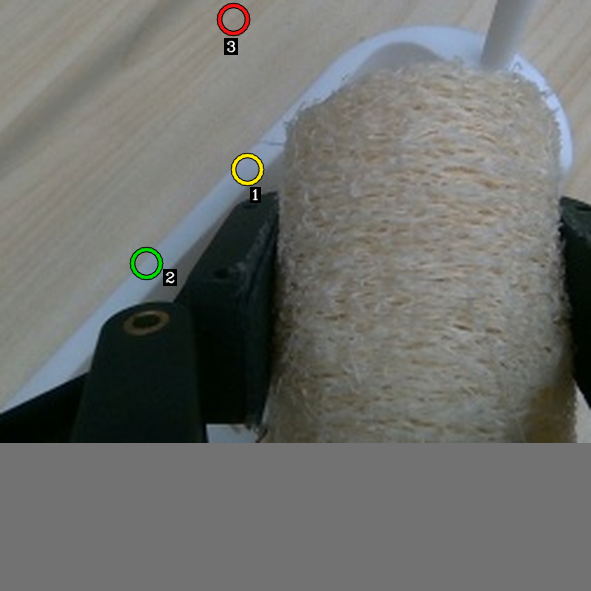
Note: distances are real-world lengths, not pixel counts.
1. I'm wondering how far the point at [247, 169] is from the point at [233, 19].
Best guess: 57 millimetres.
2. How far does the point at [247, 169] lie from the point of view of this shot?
About 121 millimetres from the camera.
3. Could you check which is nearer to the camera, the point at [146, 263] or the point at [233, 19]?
The closer one is the point at [146, 263].
